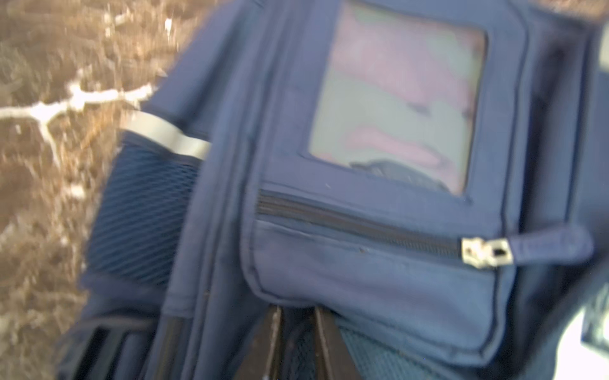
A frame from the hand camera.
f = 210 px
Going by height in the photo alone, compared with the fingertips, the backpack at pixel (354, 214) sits higher.
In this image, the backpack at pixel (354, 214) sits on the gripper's right.
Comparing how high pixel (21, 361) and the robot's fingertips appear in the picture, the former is lower.
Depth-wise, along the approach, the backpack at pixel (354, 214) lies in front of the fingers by 0.025 metres.
